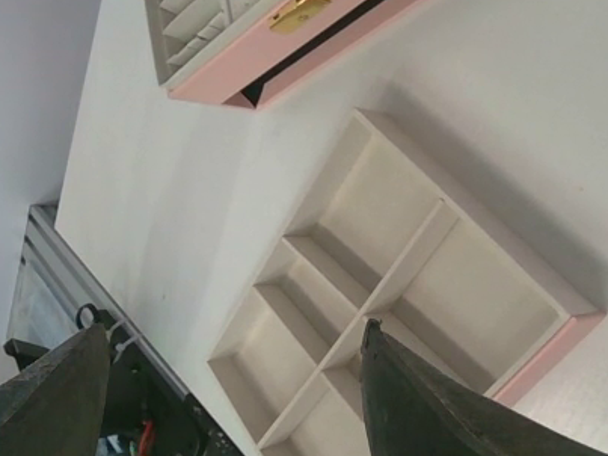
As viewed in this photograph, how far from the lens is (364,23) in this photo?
0.389 meters

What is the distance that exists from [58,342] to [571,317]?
0.584 m

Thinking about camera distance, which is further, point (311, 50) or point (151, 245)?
point (151, 245)

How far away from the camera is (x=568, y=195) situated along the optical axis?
318mm

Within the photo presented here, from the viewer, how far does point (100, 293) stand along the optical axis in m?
0.639

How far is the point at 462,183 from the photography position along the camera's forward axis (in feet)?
1.172

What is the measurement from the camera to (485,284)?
342mm

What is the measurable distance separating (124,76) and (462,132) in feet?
1.215

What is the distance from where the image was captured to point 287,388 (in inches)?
17.40

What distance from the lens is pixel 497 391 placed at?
0.308 m

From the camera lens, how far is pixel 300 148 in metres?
0.444

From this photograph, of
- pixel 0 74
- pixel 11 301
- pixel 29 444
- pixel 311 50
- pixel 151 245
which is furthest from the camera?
pixel 11 301

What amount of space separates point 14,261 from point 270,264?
1.630ft

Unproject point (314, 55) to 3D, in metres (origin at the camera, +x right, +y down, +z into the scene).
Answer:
(0.005, -0.107, 0.416)

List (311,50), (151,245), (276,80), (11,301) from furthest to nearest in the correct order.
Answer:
(11,301)
(151,245)
(276,80)
(311,50)

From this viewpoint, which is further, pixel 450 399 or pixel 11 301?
pixel 11 301

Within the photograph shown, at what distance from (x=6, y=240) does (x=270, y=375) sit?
474mm

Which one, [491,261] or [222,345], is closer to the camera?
[491,261]

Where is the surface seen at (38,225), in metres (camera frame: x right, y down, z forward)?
(-0.317, -0.003, 0.748)

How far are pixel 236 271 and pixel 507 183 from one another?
22.3 centimetres

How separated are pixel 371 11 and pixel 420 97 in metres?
0.056

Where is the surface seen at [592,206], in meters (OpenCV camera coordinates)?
(0.130, -0.009, 0.310)

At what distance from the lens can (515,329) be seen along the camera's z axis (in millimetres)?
329
